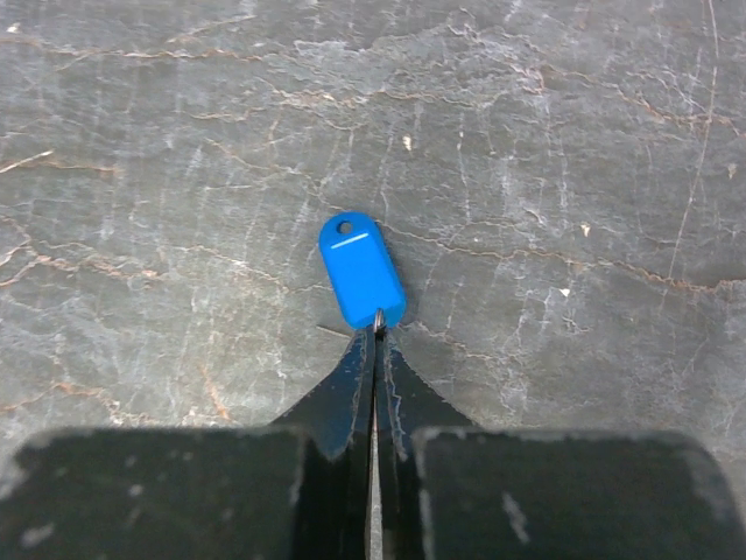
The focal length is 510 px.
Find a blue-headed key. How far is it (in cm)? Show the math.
Position in the image: (364, 279)
Edges: (331, 284), (391, 260)
Size in the image = √((391 − 331)² + (284 − 260)²) = 65 px
Physical size ≈ 2.2 cm
Depth = focal length × physical size ÷ size in the image = 510 × 2.2 ÷ 65 = 17.3 cm
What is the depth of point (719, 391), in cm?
17.3
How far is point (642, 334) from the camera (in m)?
0.177
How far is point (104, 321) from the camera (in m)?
0.187
